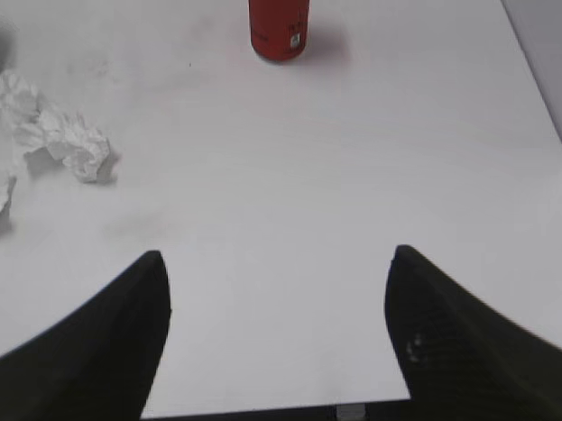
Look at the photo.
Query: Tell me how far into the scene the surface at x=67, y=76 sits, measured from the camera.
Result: 42.0 centimetres
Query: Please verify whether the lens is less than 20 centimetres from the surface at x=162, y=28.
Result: no
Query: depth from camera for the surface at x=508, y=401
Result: 6.4 centimetres
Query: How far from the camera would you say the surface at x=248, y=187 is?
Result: 37.2 centimetres
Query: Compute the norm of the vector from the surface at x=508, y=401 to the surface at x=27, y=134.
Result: 39.2 centimetres
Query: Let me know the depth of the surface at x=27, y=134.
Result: 36.3 centimetres
